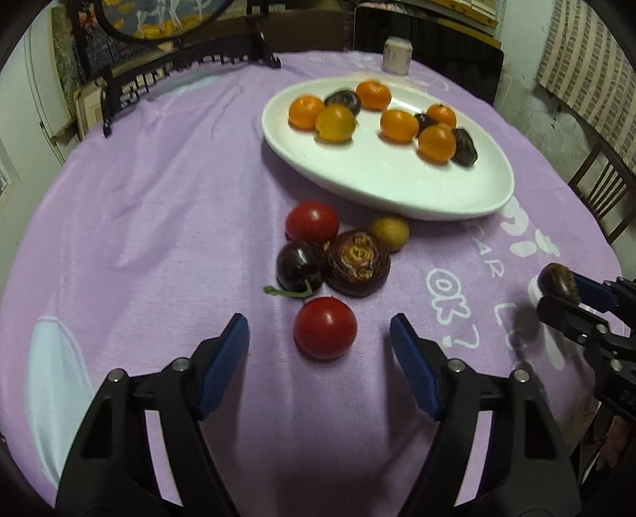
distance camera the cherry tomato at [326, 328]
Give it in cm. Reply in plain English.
Along the camera's viewing axis, the cherry tomato at [326, 328] is 10.4 centimeters out.

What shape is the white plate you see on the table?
Oval

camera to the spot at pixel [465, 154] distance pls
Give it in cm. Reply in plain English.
The depth of the spot at pixel [465, 154] is 20.0 centimeters.

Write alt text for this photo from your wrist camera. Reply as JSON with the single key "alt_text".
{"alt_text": "Black gripper fingers with blue pads reach toward small red, yellow and dark fruits on a purple cloth, with a plate of more fruits behind them."}

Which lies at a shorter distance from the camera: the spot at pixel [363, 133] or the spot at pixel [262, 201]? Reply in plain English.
Weighing the spot at pixel [363, 133] against the spot at pixel [262, 201] for camera distance, the nearer is the spot at pixel [262, 201].

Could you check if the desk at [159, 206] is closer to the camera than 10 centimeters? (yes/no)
No

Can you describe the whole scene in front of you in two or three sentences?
A table covered with a purple cloth holds a small cluster of red, dark and yellow fruits, with a white plate of orange, yellow and dark ones behind it. My black gripper fingers with blue pads are open in the foreground, and another gripper at the right is holding a dark item. A chair and a patterned hanging fabric are visible in the background.

